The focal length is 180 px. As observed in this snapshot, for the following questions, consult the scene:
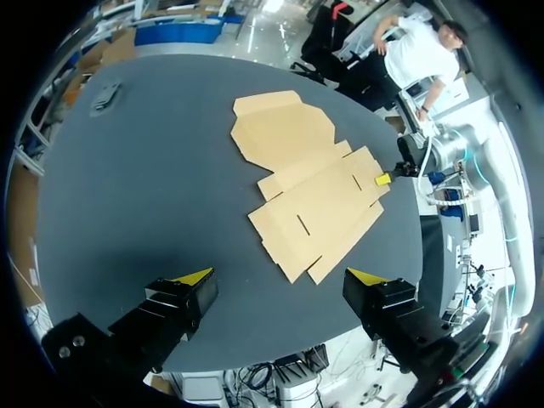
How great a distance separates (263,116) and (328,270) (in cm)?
34.2

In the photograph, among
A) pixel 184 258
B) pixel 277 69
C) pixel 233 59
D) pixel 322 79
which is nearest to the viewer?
pixel 184 258

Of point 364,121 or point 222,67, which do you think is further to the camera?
point 364,121

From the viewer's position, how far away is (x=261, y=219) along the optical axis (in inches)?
11.58

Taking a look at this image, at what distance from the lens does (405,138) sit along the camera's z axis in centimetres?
35.3

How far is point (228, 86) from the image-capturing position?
0.32m

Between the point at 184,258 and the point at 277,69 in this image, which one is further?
the point at 277,69

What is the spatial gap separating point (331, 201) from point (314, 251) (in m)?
0.11

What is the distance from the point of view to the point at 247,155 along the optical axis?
0.31 meters

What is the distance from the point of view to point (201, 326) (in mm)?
215

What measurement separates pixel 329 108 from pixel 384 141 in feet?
0.90

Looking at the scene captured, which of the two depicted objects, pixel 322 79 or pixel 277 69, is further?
pixel 322 79

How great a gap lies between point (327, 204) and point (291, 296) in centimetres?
19.4

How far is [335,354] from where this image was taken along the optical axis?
1.10m

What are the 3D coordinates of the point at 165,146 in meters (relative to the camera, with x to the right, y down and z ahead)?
(-0.195, -0.108, 0.247)

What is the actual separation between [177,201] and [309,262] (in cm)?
25.0

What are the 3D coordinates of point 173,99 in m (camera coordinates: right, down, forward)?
(-0.215, -0.225, 0.264)

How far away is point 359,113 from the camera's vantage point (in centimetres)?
52.2

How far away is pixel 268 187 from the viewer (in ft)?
1.02

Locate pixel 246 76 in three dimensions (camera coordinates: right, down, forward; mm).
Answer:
(-83, -330, 349)

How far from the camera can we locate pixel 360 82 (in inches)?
42.03

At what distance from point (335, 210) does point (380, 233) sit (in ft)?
0.57

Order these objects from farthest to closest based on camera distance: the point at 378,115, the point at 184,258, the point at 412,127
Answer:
the point at 378,115 → the point at 412,127 → the point at 184,258
